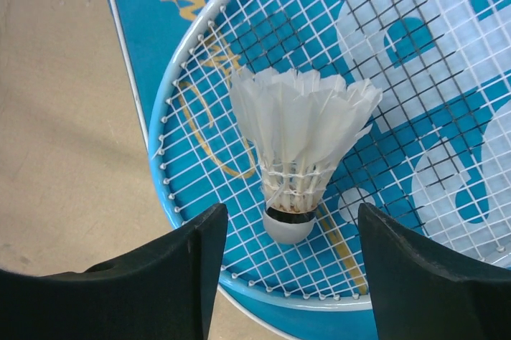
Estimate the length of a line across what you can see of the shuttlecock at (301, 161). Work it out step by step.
True size ≈ 7.6 cm
Endpoints: (296, 242), (307, 71)
Size in the image = √((307 − 296)² + (242 − 71)²) = 171 px
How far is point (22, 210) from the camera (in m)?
0.237
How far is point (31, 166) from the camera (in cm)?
22.9
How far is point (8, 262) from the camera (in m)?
0.249
